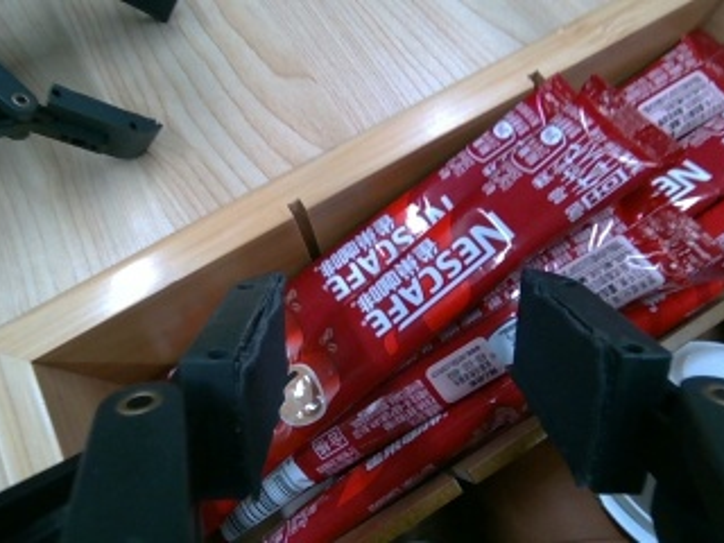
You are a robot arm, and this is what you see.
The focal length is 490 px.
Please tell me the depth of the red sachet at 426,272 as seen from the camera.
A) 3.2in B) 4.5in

B

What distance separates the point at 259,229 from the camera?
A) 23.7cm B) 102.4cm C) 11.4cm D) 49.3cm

C

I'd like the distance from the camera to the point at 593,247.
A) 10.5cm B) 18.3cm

A

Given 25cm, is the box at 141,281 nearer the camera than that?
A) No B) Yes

B

